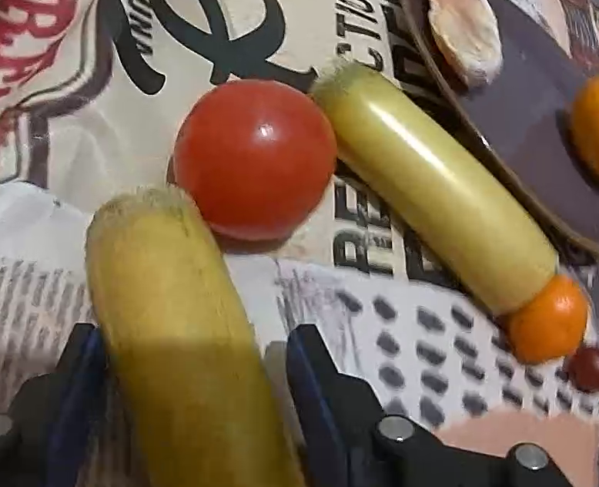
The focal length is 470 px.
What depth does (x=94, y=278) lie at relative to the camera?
0.11 meters

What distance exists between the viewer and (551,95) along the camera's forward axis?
26.6 cm

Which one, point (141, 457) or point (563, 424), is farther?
point (563, 424)

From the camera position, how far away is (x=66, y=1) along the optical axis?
161mm

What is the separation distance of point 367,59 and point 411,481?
0.593 feet

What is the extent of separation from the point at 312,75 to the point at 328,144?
6.5cm

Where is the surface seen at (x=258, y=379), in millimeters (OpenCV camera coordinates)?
(-9, 31, 104)

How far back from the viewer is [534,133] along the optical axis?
0.778 ft

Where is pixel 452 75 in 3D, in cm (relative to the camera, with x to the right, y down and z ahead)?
(7.3, -7.4, 20.0)

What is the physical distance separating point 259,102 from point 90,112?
0.181 feet

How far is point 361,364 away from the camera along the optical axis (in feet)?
0.47

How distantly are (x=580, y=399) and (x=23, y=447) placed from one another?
0.20 metres

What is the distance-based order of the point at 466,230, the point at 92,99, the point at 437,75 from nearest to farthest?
the point at 92,99 → the point at 466,230 → the point at 437,75

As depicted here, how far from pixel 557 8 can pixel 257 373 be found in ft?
1.37

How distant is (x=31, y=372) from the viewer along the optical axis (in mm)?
102

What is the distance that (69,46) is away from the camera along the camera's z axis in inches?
5.43

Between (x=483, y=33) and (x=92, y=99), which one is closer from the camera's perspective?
(x=92, y=99)

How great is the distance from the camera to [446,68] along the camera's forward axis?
196mm

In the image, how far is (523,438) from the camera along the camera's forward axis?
0.497ft

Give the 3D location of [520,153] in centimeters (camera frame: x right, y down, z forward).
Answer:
(11.4, -4.3, 22.0)

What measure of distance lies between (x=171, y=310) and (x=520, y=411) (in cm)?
13.4

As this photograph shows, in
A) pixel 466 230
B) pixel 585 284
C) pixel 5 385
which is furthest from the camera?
pixel 585 284

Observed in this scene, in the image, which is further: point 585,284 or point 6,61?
point 585,284
